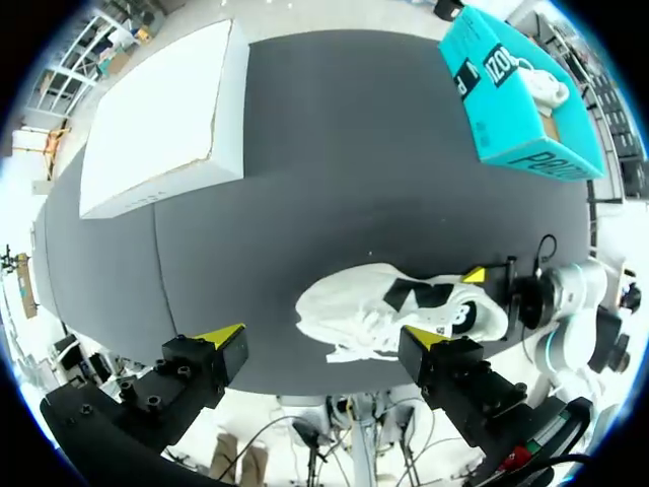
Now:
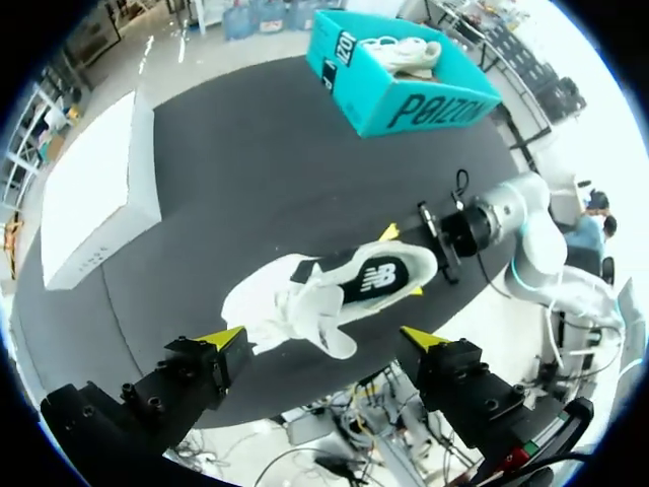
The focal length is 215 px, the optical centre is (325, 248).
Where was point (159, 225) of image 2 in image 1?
[237, 182]
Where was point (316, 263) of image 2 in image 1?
[412, 290]
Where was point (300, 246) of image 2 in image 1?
[394, 257]
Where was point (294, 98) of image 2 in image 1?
[424, 88]
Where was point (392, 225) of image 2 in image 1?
[482, 270]
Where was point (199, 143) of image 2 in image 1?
[305, 100]
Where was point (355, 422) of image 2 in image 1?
[344, 401]
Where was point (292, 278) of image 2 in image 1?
[385, 298]
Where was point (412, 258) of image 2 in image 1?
[488, 312]
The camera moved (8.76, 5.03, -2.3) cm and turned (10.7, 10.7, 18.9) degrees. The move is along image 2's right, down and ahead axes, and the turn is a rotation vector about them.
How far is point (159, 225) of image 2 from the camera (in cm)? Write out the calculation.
In image 1: (237, 182)
Lens distortion: too large to triangulate
Depth ≈ 29.0 cm
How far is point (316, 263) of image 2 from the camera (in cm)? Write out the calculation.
In image 1: (412, 290)
Lens distortion: too large to triangulate
Depth ≈ 28.0 cm
